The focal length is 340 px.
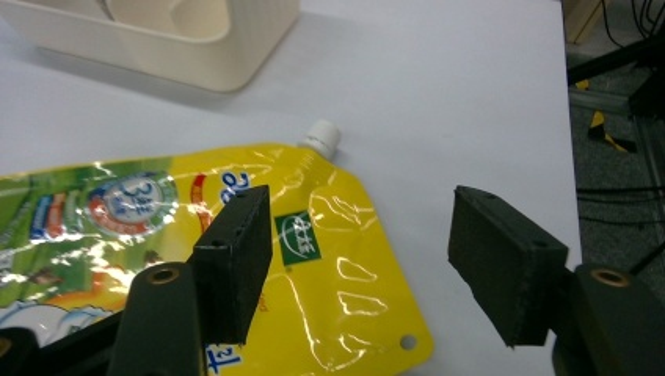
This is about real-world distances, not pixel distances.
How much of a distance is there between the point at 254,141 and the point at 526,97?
196 mm

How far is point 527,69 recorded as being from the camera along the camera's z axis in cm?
26.2

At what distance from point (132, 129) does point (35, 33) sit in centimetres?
12.2

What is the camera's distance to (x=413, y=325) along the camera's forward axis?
0.15 meters

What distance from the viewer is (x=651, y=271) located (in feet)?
2.56

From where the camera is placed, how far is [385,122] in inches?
9.22

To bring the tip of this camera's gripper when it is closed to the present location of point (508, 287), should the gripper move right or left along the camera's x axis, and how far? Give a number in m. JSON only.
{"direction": "right", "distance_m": 0.030}

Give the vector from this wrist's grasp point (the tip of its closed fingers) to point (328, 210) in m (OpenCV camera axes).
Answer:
(-0.011, 0.006, 0.073)

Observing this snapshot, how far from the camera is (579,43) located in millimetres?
1240

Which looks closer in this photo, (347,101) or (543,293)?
(543,293)

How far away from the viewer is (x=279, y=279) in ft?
0.53

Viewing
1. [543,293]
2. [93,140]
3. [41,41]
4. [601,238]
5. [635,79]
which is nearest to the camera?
[543,293]

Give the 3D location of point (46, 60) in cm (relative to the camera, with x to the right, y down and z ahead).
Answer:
(-23.7, -10.6, 28.1)

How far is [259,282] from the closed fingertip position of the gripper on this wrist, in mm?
42

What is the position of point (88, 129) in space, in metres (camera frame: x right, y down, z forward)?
(-0.170, -0.041, 0.236)

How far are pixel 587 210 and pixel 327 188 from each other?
37.25 inches

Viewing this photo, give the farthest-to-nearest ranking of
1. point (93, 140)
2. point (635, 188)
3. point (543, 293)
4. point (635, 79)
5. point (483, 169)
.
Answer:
point (635, 79) → point (635, 188) → point (93, 140) → point (483, 169) → point (543, 293)

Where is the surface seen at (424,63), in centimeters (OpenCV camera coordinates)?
(7.3, -9.8, 26.9)

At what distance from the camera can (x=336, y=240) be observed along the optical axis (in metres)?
0.17

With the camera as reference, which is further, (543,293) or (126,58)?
(126,58)

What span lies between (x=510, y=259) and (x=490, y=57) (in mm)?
249

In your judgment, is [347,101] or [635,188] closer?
[347,101]

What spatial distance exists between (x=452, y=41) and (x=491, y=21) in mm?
50

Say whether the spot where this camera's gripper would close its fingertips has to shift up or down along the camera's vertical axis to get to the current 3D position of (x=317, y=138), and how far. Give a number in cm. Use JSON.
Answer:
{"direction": "up", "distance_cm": 3.5}

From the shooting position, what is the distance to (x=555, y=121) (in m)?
0.23

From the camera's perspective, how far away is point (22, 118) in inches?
9.59

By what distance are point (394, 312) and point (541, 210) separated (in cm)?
10.9
